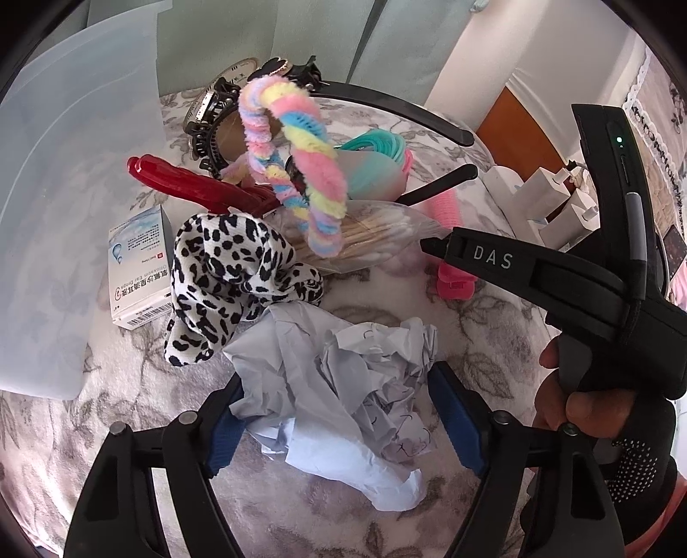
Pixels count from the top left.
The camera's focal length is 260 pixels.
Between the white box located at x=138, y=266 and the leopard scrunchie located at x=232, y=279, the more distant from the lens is the white box.
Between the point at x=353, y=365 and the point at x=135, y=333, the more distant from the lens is the point at x=135, y=333.
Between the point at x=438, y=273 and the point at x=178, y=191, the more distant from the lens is the point at x=438, y=273.
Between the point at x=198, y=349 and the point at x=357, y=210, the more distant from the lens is the point at x=357, y=210.
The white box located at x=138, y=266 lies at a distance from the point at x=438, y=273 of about 0.200 m.
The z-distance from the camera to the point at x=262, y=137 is 0.082 m.
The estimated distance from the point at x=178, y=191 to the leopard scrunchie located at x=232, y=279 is 0.044 m.
